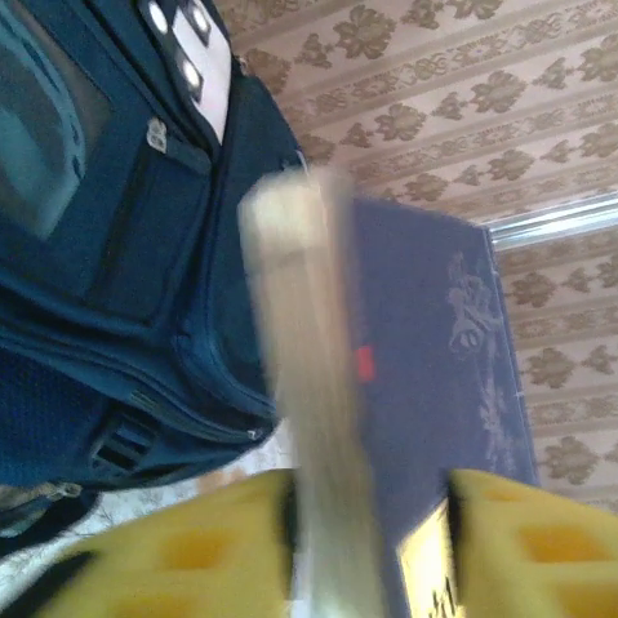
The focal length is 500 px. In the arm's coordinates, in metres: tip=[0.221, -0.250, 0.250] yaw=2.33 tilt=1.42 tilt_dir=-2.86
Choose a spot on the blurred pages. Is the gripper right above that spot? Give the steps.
Blurred pages: at (315, 387)
Spot straight below the gripper: (372, 493)
Gap right in the picture ≈ -0.019 m
Gap up in the picture ≈ 0.014 m
Picture right, in the arm's axes = (cos(yaw), sin(yaw)) = (cos(2.33), sin(2.33)) = (-0.688, 0.725)
Picture up, in the arm's axes = (-sin(yaw), cos(yaw)) = (-0.725, -0.688)
Move = gap right · picture right + gap up · picture up = -0.019 · (-0.688, 0.725) + 0.014 · (-0.725, -0.688) = (0.003, -0.023) m
Goal = tip + move = (0.221, -0.250) + (0.003, -0.023) = (0.224, -0.273) m
Length of the move = √(0.003² + (-0.023)²) = 0.023 m
Lined up (within 0.02 m)? 0.023 ≥ 0.02, so no
